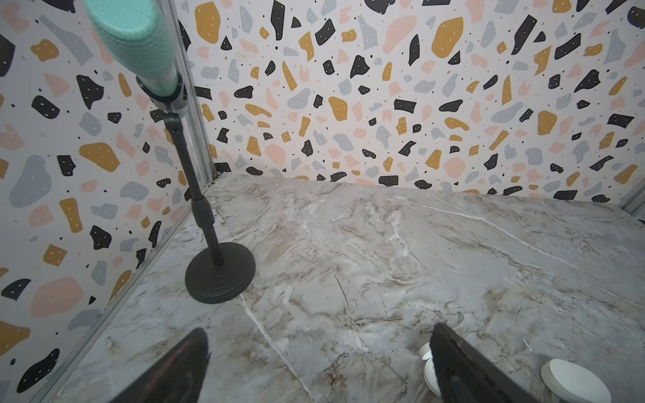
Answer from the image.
Input: Which side of centre would the black stand at (220, 272) appear on in a copy of this photo wrongly mirrored left-to-right twice, right or left?
Output: left
Input: Which side edge of the image, right or left, would the black stand at (220, 272) reach first if pushed sideways along the shortest route out?
Output: left
